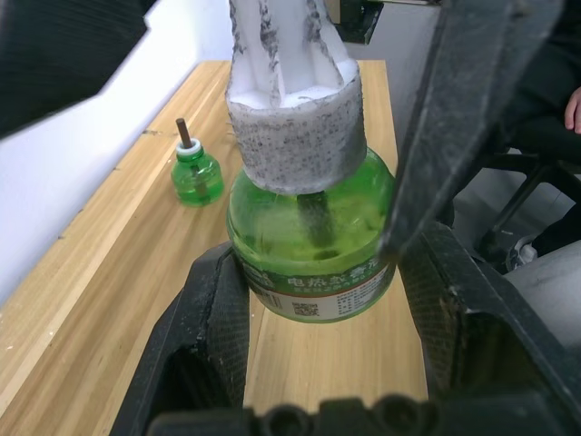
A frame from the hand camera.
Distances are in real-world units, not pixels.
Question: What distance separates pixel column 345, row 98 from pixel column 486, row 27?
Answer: About 27 millimetres.

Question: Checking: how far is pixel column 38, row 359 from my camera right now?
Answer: I'd say 220 millimetres.

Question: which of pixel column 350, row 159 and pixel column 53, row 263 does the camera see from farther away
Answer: I think pixel column 53, row 263.

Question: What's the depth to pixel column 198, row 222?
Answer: About 302 millimetres.

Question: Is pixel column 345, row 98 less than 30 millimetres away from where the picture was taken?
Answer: No.

